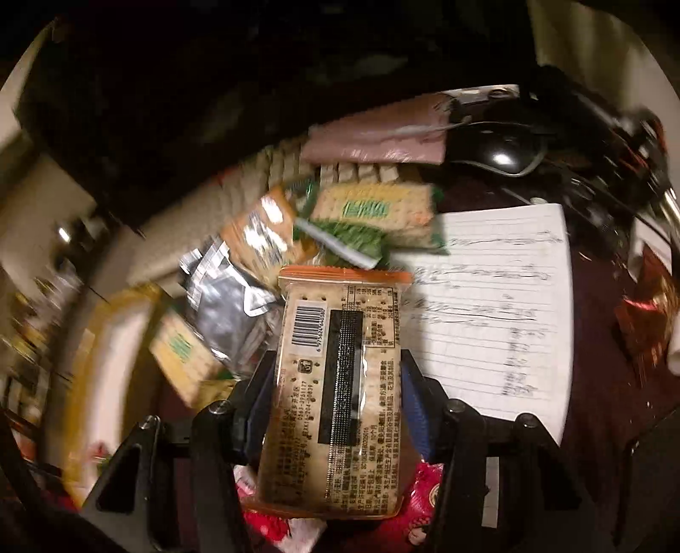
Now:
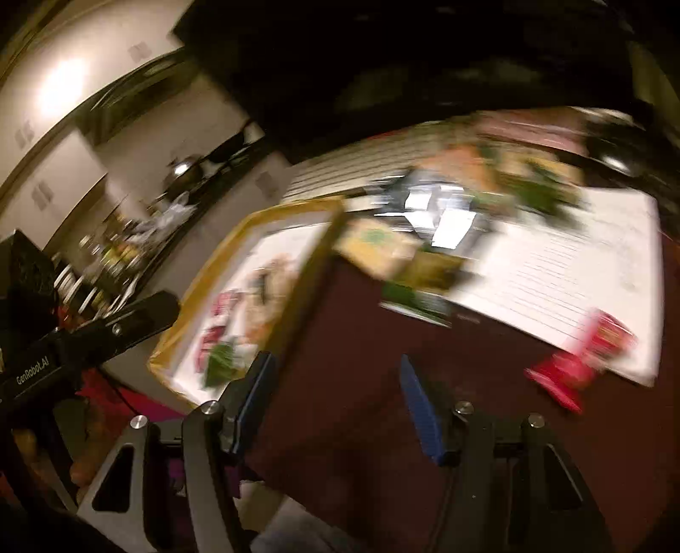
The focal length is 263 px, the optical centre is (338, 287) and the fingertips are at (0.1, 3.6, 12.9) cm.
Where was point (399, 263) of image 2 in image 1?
[195, 386]
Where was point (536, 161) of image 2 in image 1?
[363, 193]
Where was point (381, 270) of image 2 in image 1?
[183, 392]
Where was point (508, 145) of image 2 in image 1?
[330, 174]
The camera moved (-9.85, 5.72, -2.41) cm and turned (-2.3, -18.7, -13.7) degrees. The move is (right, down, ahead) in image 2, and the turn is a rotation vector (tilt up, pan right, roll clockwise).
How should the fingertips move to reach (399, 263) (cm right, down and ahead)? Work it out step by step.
In image 1: (195, 386)
Lens distortion: too large to triangulate
Estimated depth ≈ 19.3 cm
Right of the camera = (x - centre x) · depth / focal length = (399 - 338) · 19.3 / 263 = 4.5 cm
Down from the camera = (y - centre y) · depth / focal length = (263 - 287) · 19.3 / 263 = -1.8 cm
From the fingertips = (right, down, depth) - fingertips = (4.5, -1.8, 19.3) - (0.1, 3.6, 12.9) = (4.4, -5.4, 6.4) cm
Between the fingers? no
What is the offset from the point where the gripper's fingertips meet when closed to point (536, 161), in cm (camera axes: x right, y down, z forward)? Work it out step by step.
In image 1: (363, 193)
Lens distortion: too large to triangulate
Estimated depth ≈ 15.4 cm
Right of the camera ≈ 16.7 cm
Down from the camera ≈ -10.6 cm
From the fingertips = (right, down, depth) - fingertips = (16.7, -10.6, 15.4) - (0.1, 3.6, 12.9) = (16.6, -14.2, 2.5) cm
Between the fingers? no
